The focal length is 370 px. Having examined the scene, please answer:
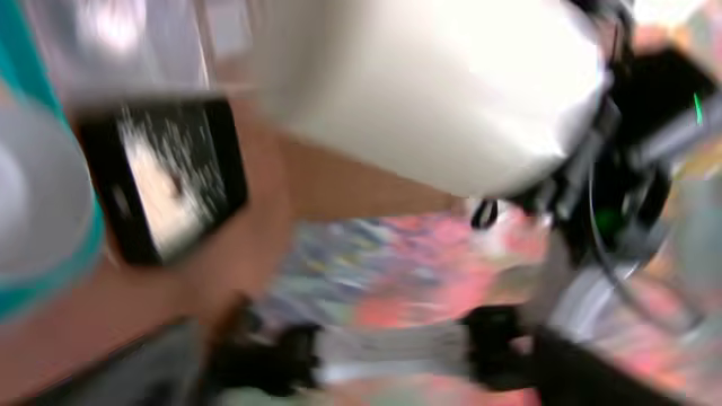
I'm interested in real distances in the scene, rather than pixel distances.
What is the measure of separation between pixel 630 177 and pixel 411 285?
96.0 centimetres

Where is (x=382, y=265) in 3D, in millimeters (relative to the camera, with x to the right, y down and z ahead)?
(66, 194, 1160)

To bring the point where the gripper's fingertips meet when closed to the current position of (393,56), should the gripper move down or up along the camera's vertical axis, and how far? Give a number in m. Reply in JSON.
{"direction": "up", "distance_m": 0.067}

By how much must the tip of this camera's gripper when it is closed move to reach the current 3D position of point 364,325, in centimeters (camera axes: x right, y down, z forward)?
(1.0, 37.5, 114.1)

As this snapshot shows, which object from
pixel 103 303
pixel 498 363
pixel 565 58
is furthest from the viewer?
pixel 498 363

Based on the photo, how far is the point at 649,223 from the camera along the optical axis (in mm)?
269

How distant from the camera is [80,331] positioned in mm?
324

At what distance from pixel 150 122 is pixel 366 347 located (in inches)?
15.23

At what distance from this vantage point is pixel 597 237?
0.28 m

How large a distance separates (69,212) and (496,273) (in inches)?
42.40

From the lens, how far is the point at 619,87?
0.23m

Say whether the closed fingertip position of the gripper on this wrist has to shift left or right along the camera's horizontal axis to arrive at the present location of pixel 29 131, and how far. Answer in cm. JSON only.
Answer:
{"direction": "left", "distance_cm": 24.4}

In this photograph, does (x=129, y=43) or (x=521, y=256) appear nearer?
(x=129, y=43)

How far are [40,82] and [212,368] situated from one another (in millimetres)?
372

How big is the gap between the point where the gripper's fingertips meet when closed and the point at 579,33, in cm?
10.6

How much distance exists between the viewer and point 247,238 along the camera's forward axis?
0.71 m

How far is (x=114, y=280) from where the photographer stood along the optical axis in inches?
14.52

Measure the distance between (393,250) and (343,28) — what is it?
3.545 ft

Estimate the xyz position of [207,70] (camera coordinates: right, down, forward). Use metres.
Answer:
(-0.251, -0.216, 0.589)

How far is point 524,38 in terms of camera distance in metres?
0.09

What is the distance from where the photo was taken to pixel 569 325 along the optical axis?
0.37 metres

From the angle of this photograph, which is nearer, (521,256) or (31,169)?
(31,169)

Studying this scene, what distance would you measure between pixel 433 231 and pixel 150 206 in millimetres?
825

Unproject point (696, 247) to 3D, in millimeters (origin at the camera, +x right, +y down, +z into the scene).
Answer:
(935, 121, 1015)

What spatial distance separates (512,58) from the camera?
9.3cm

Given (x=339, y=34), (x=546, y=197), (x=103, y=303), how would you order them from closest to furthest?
(x=339, y=34)
(x=546, y=197)
(x=103, y=303)

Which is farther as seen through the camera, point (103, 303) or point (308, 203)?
point (308, 203)
